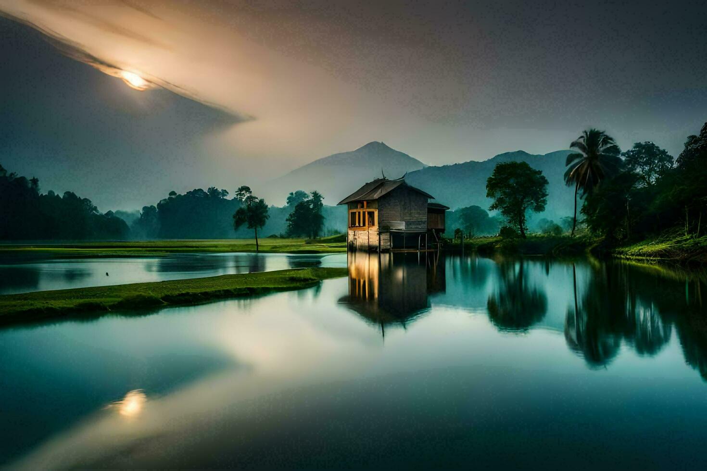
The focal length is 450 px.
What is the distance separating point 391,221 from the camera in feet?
186

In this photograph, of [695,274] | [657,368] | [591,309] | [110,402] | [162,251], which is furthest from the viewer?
[162,251]

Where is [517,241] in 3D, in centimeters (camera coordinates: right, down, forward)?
(2198, 87, 5984)

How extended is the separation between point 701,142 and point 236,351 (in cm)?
5513

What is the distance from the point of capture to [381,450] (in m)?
6.52

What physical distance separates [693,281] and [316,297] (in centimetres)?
2116

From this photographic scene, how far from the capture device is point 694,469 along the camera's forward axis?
19.5 feet

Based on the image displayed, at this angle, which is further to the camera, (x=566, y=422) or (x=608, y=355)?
(x=608, y=355)

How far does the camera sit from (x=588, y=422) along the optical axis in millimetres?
7426

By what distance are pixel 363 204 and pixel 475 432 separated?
53334 mm

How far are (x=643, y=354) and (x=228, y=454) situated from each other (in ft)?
34.2

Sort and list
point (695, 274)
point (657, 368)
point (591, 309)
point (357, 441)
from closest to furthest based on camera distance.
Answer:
point (357, 441) → point (657, 368) → point (591, 309) → point (695, 274)

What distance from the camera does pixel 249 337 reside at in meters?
13.7

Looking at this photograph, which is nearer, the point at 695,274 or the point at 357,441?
the point at 357,441

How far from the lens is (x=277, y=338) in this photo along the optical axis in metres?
13.6

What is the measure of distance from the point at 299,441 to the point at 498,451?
2950 mm

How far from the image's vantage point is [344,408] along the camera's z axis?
8125 millimetres

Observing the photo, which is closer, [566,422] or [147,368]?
[566,422]

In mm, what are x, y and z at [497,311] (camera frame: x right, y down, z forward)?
(5806, 3053, 17969)

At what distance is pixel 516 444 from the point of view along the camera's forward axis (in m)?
6.69

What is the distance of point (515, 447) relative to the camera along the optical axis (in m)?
6.61

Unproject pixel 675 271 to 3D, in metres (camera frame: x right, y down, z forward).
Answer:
(22.71, 2.53, 31.44)

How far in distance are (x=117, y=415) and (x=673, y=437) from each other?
9.20 m
